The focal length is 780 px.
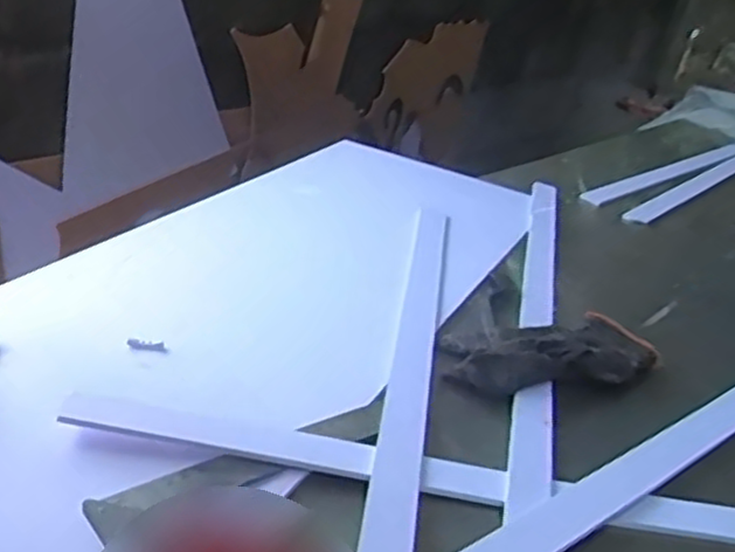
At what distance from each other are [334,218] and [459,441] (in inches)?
15.36

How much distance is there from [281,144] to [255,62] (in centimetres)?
16.7

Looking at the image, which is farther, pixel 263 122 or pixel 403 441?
pixel 263 122

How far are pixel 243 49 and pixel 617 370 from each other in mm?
1054

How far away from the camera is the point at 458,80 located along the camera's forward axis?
1827 mm

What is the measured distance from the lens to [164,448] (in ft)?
1.471

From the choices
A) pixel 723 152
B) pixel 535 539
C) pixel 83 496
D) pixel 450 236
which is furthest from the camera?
pixel 723 152

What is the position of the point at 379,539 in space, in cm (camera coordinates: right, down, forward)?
(0.4, 13.9, 42.8)

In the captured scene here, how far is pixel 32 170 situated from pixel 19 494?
948 mm

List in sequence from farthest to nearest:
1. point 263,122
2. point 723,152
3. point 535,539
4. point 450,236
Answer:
point 263,122 → point 723,152 → point 450,236 → point 535,539

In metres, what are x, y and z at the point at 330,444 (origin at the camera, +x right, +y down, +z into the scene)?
(-0.025, 0.101, 0.480)

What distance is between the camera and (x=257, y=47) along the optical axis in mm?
1467

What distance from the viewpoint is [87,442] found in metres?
0.440

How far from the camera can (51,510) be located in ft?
1.298

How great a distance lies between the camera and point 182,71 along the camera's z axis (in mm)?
1296

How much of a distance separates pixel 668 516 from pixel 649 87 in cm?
191.1

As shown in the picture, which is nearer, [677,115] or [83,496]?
[83,496]

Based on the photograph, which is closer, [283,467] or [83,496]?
[83,496]

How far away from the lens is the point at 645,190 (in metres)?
1.147

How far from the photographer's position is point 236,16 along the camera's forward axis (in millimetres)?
1434

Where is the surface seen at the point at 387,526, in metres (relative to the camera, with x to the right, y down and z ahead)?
(0.008, 0.134, 0.436)

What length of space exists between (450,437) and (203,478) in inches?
8.12

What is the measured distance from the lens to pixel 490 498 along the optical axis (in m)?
0.479
